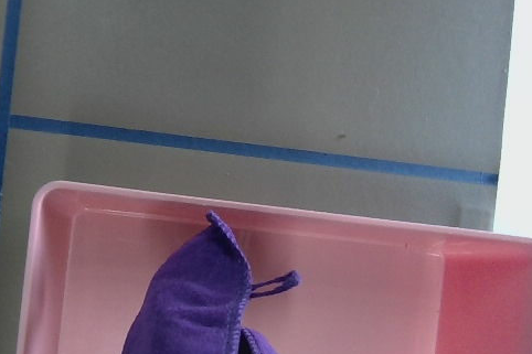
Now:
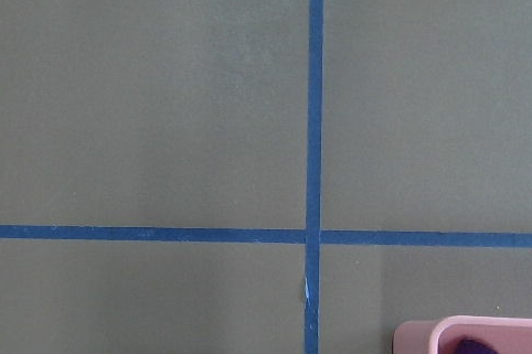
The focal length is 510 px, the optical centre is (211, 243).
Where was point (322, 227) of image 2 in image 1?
[12, 112]
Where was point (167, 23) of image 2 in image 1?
out of view
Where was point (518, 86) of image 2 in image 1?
[209, 1]
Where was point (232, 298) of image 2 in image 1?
out of view
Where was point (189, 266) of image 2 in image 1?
out of view
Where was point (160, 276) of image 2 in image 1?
out of view
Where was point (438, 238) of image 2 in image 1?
[122, 134]
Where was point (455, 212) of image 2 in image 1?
[140, 111]
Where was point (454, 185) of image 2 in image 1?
[141, 86]
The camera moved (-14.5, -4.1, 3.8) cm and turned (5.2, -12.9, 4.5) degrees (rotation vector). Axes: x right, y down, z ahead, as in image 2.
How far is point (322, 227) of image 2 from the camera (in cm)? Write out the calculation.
In image 1: (12, 112)
Lens distortion: small
Corrected for the turn = (12, 112) rotated by (-5.2, 12.9, -4.5) degrees = (131, 177)
Parallax in x = 131 - 322 = -191 px
Pixels from centre = 131 - 211 = -80 px
Depth = (focal length * move right - pixels from centre * move ahead) / parallax = (510 * (-14.5) - (-80) * 3.8) / (-191) = (-7395 - (-304)) / (-191) = -7091 / (-191) = 37.1 cm
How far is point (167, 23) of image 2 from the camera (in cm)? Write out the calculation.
In image 1: out of view, so can't triangulate
Depth by eye: about 39.1 cm
